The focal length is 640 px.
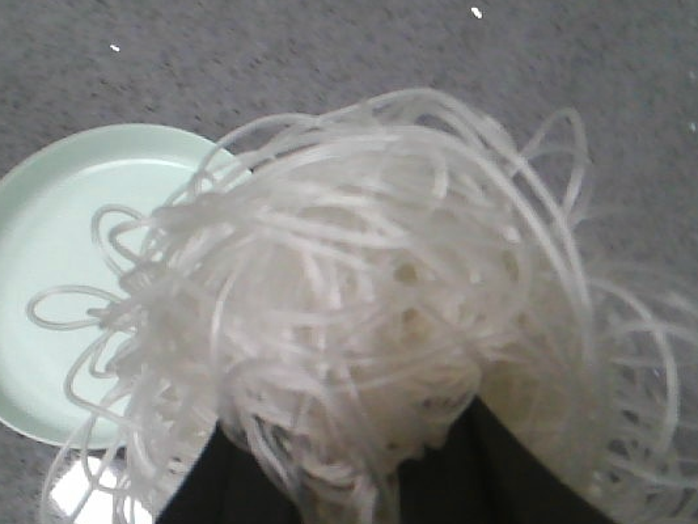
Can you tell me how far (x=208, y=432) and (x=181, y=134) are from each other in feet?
0.923

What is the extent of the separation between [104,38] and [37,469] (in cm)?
28.1

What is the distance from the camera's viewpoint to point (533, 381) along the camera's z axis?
11.5 centimetres

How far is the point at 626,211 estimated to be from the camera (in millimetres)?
370

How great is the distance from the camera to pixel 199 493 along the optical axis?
82mm

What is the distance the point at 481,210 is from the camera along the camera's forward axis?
123 mm

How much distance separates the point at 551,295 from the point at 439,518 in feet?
0.190

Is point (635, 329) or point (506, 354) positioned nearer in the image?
point (506, 354)

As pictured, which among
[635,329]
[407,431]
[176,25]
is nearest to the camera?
[407,431]

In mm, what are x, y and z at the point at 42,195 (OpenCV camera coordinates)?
(-183, -39, 385)

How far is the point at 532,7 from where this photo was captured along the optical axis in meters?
0.432

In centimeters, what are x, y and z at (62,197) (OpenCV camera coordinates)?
(-17.2, -3.9, 38.6)

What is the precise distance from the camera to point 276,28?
43.6 cm

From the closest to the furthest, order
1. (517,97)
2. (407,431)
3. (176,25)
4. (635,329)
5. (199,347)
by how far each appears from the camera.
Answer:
1. (407,431)
2. (199,347)
3. (635,329)
4. (517,97)
5. (176,25)

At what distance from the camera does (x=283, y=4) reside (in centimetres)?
44.4

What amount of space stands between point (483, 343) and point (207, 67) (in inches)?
14.44

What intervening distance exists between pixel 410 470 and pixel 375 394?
1.1 centimetres

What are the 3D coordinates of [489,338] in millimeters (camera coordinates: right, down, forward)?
(23, 13, 108)

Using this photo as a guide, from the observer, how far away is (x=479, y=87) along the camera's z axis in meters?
0.410

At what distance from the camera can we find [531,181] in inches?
13.00

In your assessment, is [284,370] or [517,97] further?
[517,97]

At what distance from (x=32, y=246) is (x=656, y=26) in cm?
40.9

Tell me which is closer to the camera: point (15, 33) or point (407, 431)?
point (407, 431)
